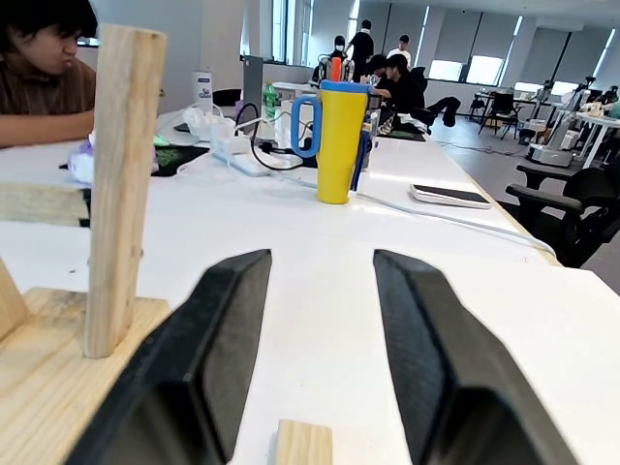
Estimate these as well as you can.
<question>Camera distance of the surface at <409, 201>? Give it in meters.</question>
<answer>Roughly 0.608 meters from the viewpoint.</answer>
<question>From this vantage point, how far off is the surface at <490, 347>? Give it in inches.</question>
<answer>The surface at <490, 347> sits about 2.4 inches away.</answer>
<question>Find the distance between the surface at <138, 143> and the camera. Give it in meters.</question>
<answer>Depth: 0.171 meters.</answer>
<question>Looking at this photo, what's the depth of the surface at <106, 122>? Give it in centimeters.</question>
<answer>Close to 15.7 centimeters.</answer>
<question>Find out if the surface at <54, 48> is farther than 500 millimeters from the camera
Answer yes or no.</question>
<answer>Yes.</answer>
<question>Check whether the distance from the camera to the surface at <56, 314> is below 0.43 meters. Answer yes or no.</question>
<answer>Yes.</answer>
